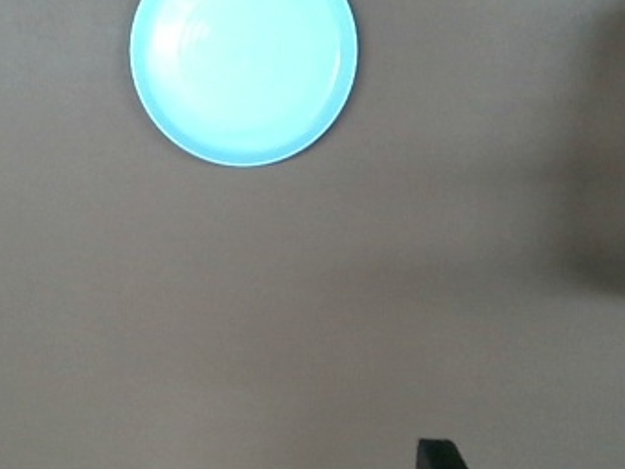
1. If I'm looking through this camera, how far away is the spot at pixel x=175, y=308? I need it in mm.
Around 631 mm.
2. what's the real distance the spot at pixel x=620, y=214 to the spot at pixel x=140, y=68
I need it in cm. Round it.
Around 42 cm.
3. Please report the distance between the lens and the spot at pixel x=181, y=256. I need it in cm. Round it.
Around 62 cm.
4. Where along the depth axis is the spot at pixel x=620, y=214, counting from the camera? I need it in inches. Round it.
Around 25 in.
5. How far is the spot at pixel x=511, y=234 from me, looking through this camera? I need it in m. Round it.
Around 0.63 m.
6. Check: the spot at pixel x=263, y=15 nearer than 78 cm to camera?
Yes.
